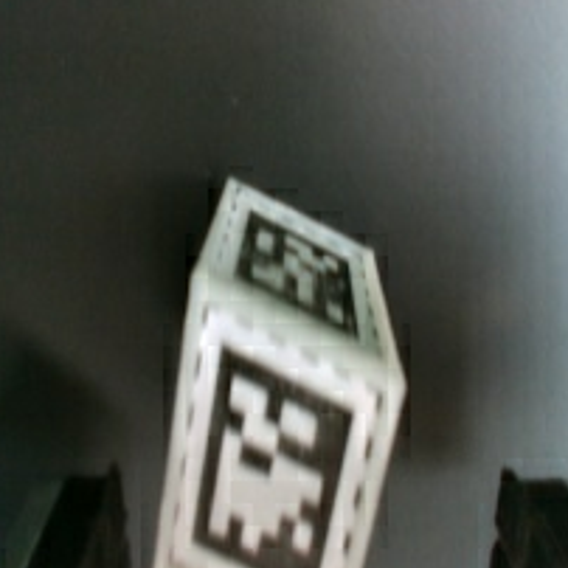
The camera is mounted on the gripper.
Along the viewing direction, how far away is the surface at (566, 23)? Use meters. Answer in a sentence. Seen from the camera, the surface at (566, 23) lies at a depth of 0.080 meters.
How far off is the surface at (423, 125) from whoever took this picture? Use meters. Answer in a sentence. The surface at (423, 125) sits 0.085 meters from the camera.
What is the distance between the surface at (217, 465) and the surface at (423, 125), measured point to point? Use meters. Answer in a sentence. Between the surface at (217, 465) and the surface at (423, 125), the distance is 0.052 meters.
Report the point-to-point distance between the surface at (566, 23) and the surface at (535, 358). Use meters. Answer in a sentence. The direct distance between the surface at (566, 23) and the surface at (535, 358) works out to 0.037 meters.
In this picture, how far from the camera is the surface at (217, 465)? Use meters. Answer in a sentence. The estimated depth of the surface at (217, 465) from the camera is 0.066 meters.
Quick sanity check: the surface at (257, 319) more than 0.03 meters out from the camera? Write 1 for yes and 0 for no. 1
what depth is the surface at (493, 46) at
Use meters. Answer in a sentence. The distance from the camera to the surface at (493, 46) is 0.081 meters.
